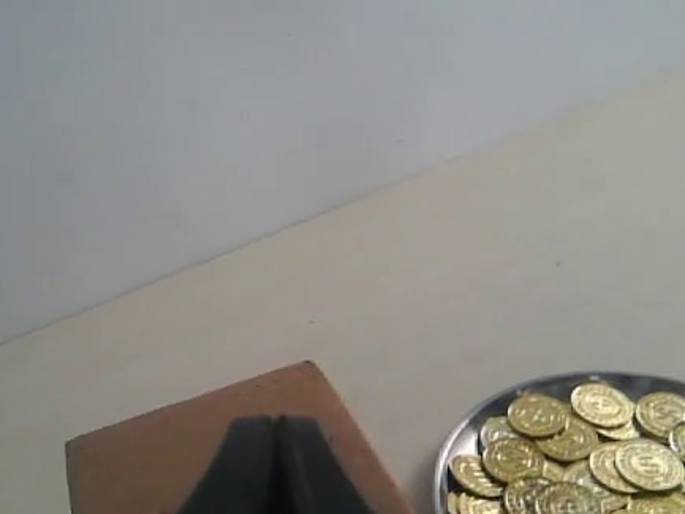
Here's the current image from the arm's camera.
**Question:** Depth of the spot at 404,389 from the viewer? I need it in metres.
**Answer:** 0.544

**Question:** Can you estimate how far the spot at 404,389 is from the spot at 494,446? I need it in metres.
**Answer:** 0.088

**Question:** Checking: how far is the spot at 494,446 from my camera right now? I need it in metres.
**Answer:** 0.473

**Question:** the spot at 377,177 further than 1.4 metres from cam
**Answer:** Nope.

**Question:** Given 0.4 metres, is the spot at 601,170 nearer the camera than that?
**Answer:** Nope.

